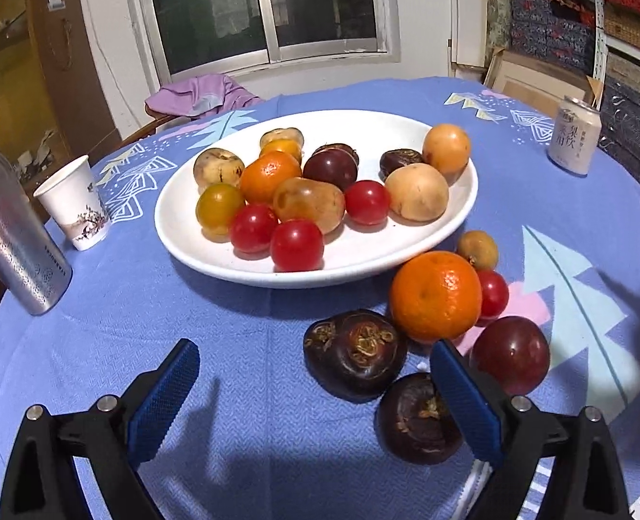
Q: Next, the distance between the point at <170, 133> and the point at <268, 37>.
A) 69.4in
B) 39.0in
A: B
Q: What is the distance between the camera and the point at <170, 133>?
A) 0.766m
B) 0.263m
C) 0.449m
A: C
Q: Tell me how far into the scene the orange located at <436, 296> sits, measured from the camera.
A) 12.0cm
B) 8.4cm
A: A
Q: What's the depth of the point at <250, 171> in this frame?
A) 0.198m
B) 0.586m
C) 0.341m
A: A
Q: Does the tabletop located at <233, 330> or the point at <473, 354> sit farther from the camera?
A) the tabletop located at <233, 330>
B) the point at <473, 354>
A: A
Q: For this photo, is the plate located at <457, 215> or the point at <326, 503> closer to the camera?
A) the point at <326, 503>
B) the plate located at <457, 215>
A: A
